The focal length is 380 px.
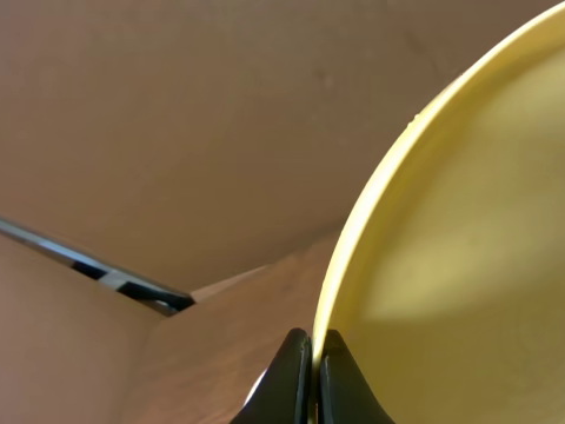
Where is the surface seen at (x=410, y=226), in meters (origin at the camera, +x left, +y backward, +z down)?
(-0.034, -0.098, 0.004)

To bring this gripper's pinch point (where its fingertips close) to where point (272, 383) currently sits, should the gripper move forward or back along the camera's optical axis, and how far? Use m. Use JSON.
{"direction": "back", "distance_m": 0.028}

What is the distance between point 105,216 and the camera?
710mm

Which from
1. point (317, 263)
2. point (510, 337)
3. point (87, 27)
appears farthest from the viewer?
point (317, 263)

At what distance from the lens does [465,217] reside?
101 mm

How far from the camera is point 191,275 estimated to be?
0.85 m

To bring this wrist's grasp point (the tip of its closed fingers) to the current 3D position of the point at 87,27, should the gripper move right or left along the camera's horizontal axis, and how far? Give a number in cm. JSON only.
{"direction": "left", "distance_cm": 21.5}

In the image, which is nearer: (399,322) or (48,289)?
(399,322)

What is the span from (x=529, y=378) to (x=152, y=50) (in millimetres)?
461

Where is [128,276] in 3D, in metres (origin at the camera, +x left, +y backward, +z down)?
(0.344, -0.891, 0.145)

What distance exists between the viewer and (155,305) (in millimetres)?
998

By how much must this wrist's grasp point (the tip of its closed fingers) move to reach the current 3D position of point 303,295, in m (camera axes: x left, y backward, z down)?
(-0.027, -0.524, 0.100)

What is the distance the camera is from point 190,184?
0.61 metres

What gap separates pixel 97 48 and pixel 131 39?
0.04 m

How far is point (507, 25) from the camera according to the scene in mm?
379

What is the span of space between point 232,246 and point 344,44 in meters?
0.44

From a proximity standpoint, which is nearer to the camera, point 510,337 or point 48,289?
point 510,337

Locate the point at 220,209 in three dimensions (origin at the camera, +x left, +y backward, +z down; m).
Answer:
(0.102, -0.654, -0.005)

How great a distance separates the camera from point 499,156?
0.10 meters

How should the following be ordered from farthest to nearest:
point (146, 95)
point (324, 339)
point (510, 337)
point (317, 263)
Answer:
point (317, 263)
point (146, 95)
point (510, 337)
point (324, 339)

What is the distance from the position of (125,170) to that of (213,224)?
0.559 feet

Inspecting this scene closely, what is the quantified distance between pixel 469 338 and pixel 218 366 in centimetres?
64.3

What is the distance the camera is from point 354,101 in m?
0.47

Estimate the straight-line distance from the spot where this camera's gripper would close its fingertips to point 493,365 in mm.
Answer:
61

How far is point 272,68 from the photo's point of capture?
445mm

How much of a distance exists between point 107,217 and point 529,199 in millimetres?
717

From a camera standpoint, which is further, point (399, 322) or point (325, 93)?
point (325, 93)
